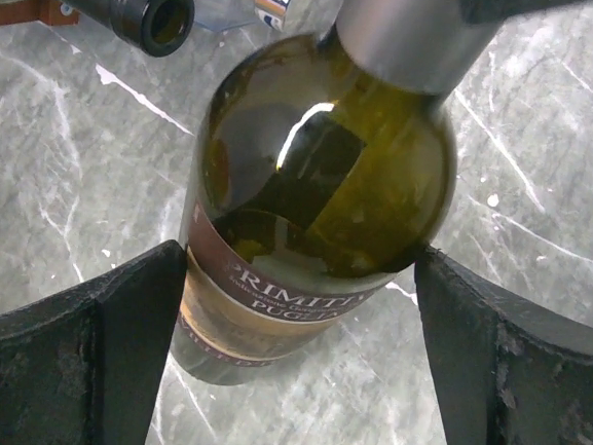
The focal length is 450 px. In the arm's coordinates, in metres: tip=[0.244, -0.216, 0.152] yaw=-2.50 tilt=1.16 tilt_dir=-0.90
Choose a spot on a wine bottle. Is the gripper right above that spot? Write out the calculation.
Wine bottle: at (323, 183)
Going straight down, the gripper lands at: (299, 253)
Gap right in the picture ≈ 0.011 m
Gap up in the picture ≈ 0.007 m
Picture right, in the arm's axes = (cos(yaw), sin(yaw)) = (cos(-2.50), sin(-2.50)) = (-0.801, -0.598)
Picture up, in the arm's axes = (-sin(yaw), cos(yaw)) = (0.598, -0.801)
Move = gap right × picture right + gap up × picture up = 0.011 × (-0.801, -0.598) + 0.007 × (0.598, -0.801) = (-0.005, -0.012) m
New position = tip + move = (0.244, -0.216) + (-0.005, -0.012) = (0.239, -0.228) m
Length of the move = √((-0.005)² + (-0.012)²) = 0.013 m
Lined up (within 0.02 m)? 0.013 < 0.02, so yes
